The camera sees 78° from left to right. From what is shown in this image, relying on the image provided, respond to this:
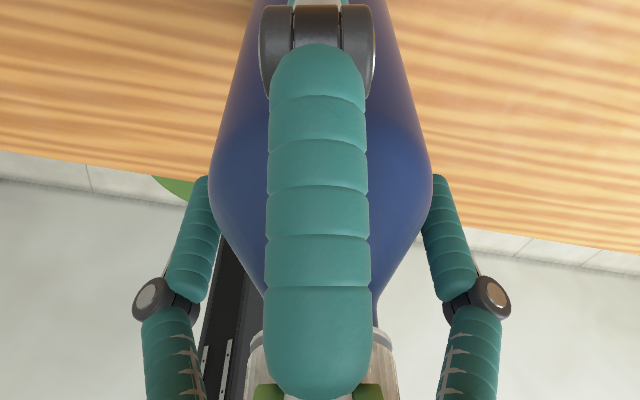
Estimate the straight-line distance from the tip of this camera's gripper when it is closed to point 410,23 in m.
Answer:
0.177

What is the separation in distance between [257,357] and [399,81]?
9.8 centimetres

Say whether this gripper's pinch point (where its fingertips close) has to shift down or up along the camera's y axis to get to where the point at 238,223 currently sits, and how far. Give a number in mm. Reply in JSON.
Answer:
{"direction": "down", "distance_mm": 25}

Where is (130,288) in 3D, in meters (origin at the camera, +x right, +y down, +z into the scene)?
(-0.599, 0.280, 1.238)

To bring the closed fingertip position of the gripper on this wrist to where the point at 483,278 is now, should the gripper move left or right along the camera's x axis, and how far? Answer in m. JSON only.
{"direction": "right", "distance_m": 0.050}

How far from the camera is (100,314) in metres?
1.165

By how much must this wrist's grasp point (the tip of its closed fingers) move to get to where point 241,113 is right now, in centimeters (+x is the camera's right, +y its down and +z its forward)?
(-2.3, -0.8, -1.5)

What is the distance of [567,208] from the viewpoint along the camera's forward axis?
408 mm

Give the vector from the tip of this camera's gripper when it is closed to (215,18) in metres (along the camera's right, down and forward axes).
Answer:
(-0.070, -0.103, 0.129)

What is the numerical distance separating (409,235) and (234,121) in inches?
2.45

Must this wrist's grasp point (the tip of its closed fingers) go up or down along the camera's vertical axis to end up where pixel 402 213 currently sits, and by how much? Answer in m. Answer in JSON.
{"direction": "down", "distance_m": 0.022}

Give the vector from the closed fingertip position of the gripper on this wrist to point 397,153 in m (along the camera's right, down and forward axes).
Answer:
(0.021, 0.005, -0.024)

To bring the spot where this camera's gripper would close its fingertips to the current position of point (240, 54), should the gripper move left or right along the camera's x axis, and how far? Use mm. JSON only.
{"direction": "left", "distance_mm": 32}

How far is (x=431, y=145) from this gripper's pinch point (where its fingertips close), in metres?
0.235

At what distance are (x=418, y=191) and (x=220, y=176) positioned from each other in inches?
2.28

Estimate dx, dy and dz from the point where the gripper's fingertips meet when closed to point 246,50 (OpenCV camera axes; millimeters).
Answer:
(-28, -39, 19)

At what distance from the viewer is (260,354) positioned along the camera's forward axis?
8.7 centimetres

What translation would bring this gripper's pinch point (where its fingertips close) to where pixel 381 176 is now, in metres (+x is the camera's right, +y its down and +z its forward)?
(0.016, 0.012, -0.027)

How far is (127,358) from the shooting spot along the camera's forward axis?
3.631 feet

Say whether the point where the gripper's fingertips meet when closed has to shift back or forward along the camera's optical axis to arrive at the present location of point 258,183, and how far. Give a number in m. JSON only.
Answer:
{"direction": "back", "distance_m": 0.027}
